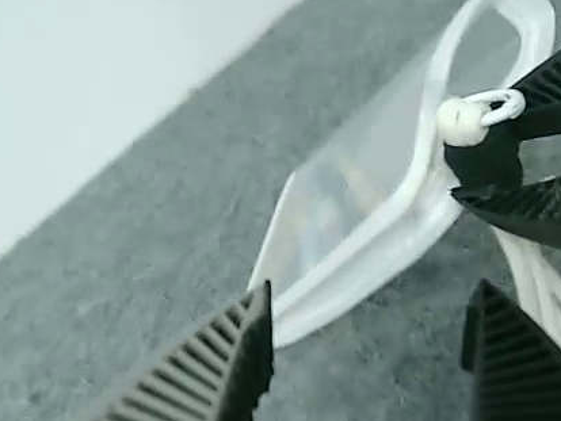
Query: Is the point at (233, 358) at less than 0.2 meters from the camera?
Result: Yes
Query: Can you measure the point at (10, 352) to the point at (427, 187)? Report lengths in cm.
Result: 37 centimeters
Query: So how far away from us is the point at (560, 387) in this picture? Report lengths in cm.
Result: 9 centimeters
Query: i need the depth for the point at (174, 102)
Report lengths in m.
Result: 0.56 meters
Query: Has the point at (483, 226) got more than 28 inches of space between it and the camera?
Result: No
